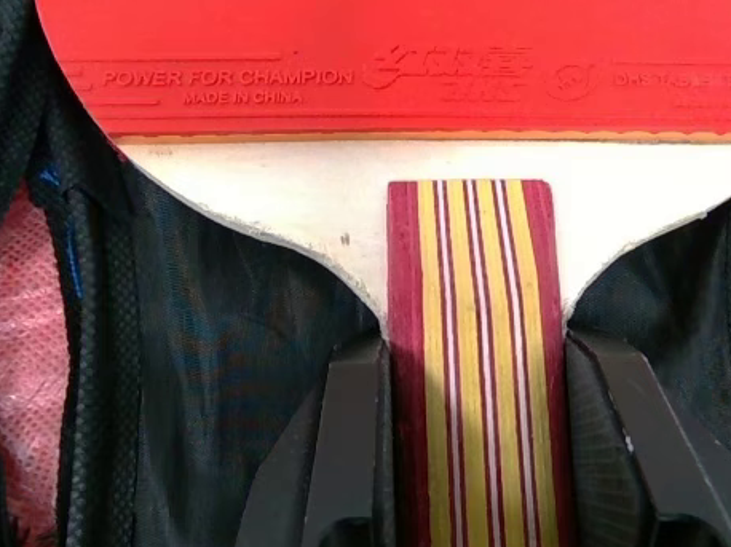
(1) What distance separates point (679, 171) from the camera in cm? Just the number.
Solution: 9.9
(2) Locate the striped paddle handle and estimate the distance from the camera (cm). Write none for anything that's not in the picture.
Solution: (470, 385), 8.2 cm
